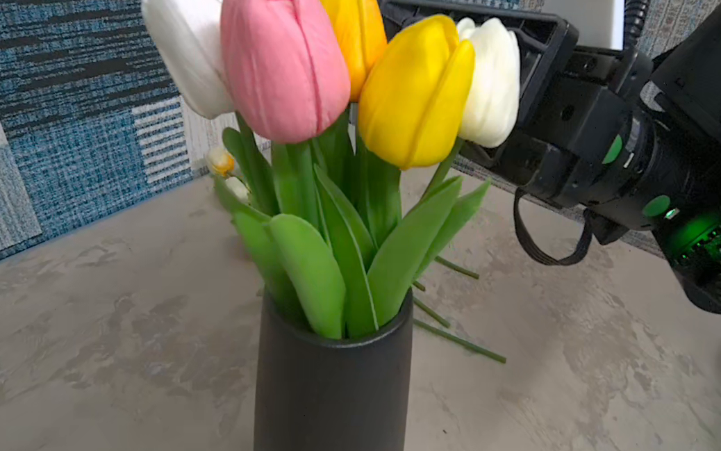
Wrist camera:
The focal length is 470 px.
The depth of pixel x=321, y=372 is 196 mm.
The 3D distance between the black vase at x=331, y=438 and pixel x=678, y=203 comes to 223 mm.
Measured point to point, pixel x=669, y=390 and pixel x=505, y=165 are 388 mm apart.
